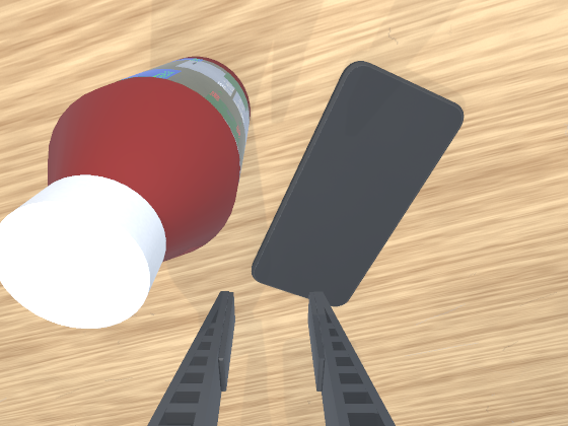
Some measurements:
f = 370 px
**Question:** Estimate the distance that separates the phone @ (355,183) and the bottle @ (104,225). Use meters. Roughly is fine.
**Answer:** 0.18 meters

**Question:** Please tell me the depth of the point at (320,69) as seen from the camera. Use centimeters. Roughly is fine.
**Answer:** 20 centimeters

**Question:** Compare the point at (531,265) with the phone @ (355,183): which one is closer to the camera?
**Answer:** the phone @ (355,183)

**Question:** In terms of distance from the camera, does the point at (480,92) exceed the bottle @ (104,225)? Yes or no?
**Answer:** yes

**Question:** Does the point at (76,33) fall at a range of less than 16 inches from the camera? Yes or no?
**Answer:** yes

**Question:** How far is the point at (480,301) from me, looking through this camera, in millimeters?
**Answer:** 281 millimeters

